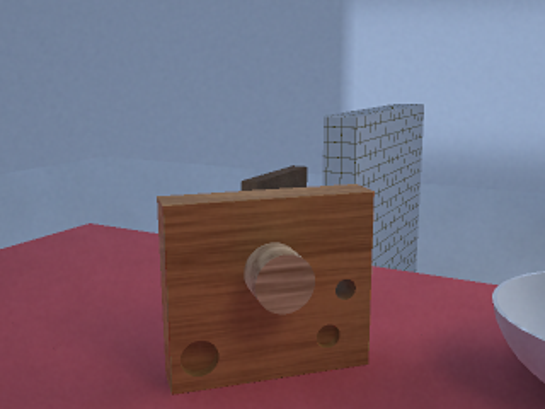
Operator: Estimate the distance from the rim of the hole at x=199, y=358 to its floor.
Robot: 1 centimetre.
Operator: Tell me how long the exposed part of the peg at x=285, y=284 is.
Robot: 3 centimetres.
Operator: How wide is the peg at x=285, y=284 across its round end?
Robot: 4 centimetres.
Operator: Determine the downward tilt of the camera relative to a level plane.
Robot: 12°.
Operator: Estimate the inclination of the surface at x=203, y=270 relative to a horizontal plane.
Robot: 90°.
